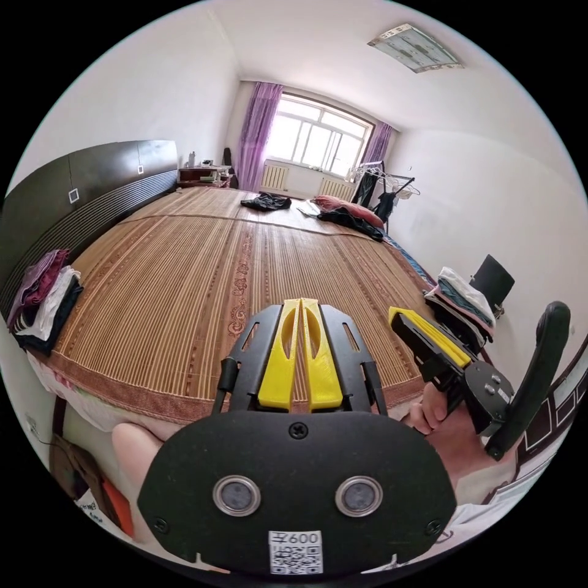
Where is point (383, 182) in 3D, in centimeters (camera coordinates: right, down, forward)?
(246.9, -333.8, 394.5)

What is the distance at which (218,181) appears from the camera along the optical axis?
2.984 m

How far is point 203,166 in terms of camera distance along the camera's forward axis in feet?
9.171

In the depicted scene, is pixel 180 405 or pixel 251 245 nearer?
pixel 180 405

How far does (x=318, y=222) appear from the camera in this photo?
6.754 feet

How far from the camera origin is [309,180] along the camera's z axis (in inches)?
240.13

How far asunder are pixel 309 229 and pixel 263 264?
0.924m

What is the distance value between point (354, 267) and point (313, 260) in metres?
0.363

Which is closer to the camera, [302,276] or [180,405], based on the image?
[180,405]

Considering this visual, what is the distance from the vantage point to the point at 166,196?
6.487ft

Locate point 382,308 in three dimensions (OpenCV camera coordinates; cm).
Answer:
(57.1, 6.1, 107.4)

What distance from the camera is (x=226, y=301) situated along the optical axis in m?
0.835

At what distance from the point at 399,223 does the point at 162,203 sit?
674.3 centimetres

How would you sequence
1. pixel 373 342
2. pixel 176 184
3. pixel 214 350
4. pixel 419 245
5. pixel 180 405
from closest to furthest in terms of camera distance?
pixel 180 405 < pixel 214 350 < pixel 373 342 < pixel 176 184 < pixel 419 245

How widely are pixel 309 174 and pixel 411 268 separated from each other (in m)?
6.328

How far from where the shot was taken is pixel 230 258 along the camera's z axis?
1.096 m

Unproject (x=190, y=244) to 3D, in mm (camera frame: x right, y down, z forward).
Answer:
(-802, -412, 1113)

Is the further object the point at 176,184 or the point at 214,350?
the point at 176,184

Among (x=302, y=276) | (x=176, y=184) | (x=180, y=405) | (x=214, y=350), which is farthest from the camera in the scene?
(x=176, y=184)

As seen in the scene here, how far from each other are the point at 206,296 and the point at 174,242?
26.94 inches

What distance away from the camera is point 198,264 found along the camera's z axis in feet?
3.213

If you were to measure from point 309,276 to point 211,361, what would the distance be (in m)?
0.806

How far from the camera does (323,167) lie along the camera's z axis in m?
5.859
